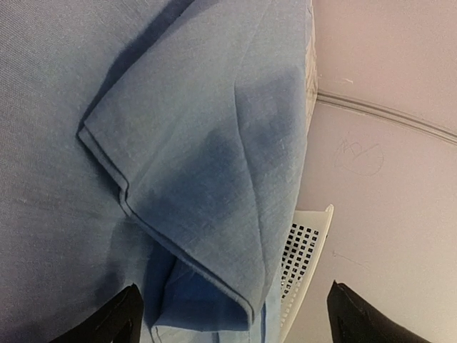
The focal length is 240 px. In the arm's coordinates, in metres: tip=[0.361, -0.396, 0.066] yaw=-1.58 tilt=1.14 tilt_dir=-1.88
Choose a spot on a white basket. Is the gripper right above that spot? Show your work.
White basket: at (310, 228)
Spot straight below the gripper: (144, 256)
Error right in the picture: about 0.238 m
Error up in the picture: about -0.221 m (measured parallel to the ground, though from here the point appears above the landing spot)
Picture right, in the arm's axes = (cos(yaw), sin(yaw)) = (cos(-1.58), sin(-1.58)) = (-0.009, -1.000)
Picture up, in the arm's axes = (-sin(yaw), cos(yaw)) = (1.000, -0.009)
Move = error right * picture right + error up * picture up = 0.238 * (-0.009, -1.000) + (-0.221) * (1.000, -0.009) = (-0.223, -0.236) m
New position = tip + move = (0.361, -0.396) + (-0.223, -0.236) = (0.138, -0.632) m
Length of the move = sqrt((-0.223)^2 + (-0.236)^2) = 0.325 m
Lined up (within 0.02 m)? 0.325 >= 0.02, so no
